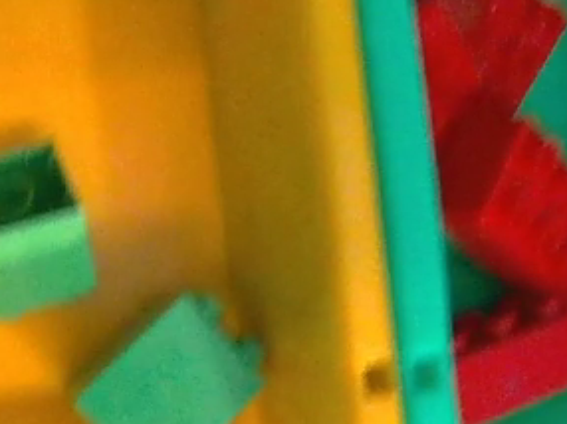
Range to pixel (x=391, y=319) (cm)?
15.7 cm
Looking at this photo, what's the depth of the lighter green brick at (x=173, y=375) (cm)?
18.6 cm
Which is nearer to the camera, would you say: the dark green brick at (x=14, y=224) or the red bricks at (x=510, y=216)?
the dark green brick
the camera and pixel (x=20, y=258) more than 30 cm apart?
no
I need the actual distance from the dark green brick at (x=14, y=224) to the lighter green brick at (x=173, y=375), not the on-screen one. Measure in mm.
53 mm
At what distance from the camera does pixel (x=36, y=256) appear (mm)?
181 mm
